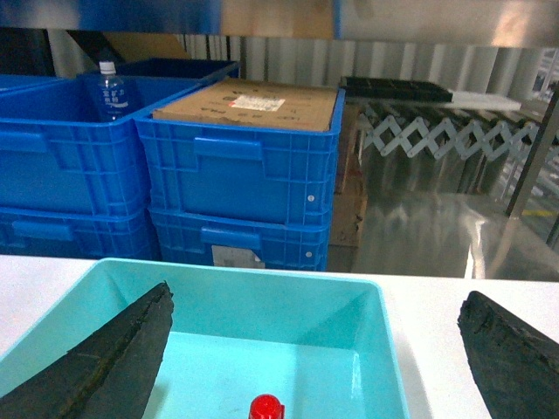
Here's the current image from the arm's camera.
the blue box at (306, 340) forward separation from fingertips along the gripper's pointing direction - 21.2 cm
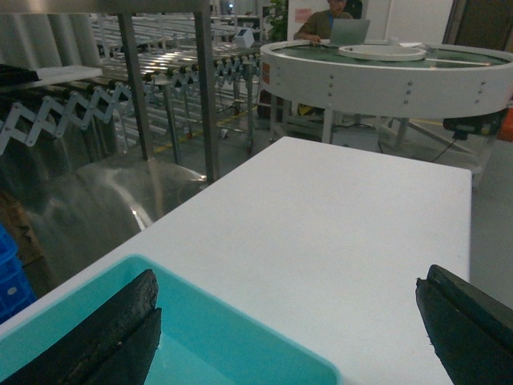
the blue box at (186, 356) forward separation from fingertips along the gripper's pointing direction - 13.4 cm
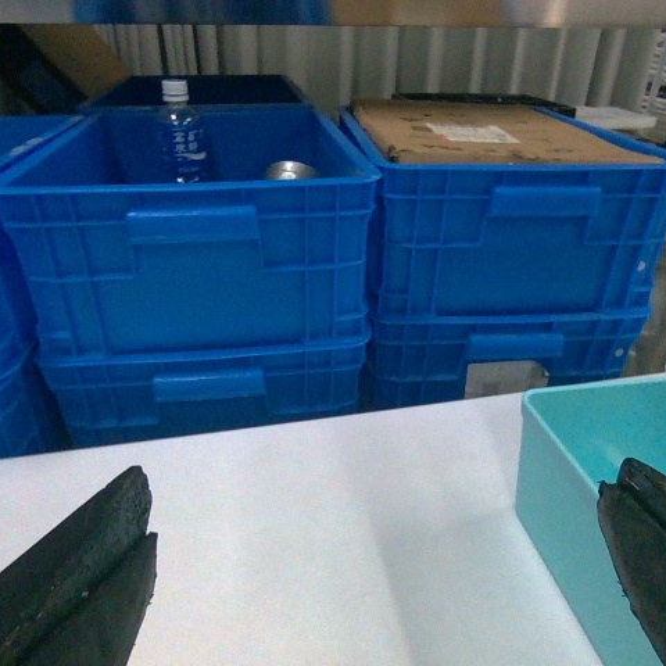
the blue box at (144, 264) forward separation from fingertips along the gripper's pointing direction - 37.3 cm
